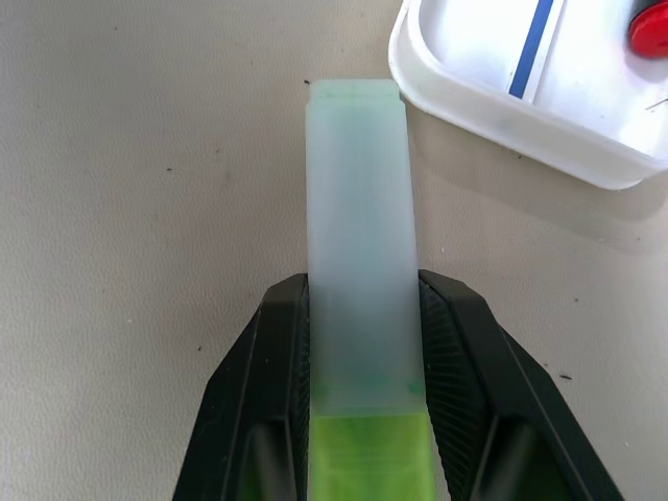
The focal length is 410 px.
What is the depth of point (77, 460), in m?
0.085
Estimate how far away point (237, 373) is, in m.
0.063
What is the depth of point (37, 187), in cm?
9.6
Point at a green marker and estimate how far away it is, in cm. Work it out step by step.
Position in the image: (370, 418)
Edges: (310, 291), (417, 290)
Apparent span = √((417 - 310)² + (291 - 290)²) = 107 px
Physical span ≈ 2.3 cm
Depth = focal length × physical span / apparent span = 410 × 2.3 / 107 = 8.8 cm
